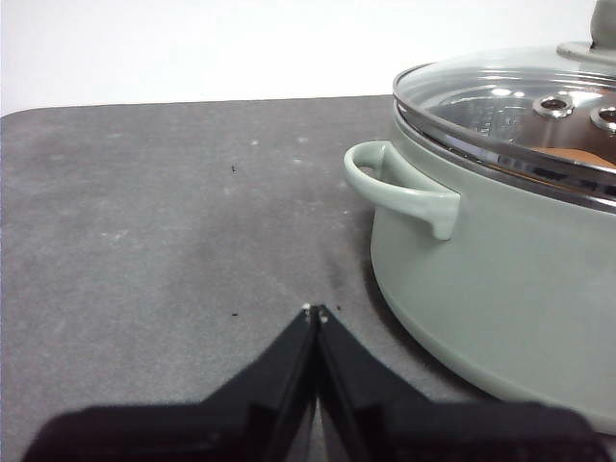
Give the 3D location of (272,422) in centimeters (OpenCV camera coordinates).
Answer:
(-0.7, 3.1, 7.1)

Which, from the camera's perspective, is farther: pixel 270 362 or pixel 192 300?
pixel 192 300

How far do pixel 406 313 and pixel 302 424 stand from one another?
0.541 feet

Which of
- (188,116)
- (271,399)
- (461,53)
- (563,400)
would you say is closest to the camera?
(271,399)

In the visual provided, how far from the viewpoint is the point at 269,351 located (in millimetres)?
99

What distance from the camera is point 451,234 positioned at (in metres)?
0.206

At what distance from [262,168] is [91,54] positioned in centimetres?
37.0

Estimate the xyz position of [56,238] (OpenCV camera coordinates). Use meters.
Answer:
(-0.221, 0.006, 0.376)

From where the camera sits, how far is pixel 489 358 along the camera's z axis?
0.215 meters

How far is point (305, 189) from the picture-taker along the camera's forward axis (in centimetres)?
46.2

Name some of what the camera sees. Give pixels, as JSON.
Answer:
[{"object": "smooth-skinned oval potato", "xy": [587, 157]}]

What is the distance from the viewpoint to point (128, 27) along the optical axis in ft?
2.128

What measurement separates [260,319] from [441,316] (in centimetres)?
12.4

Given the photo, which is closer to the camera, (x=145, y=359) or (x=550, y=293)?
(x=550, y=293)

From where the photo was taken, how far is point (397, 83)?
267 mm

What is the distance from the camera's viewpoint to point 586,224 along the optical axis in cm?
16.4

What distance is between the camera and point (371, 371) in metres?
0.090

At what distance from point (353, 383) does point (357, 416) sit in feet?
0.046
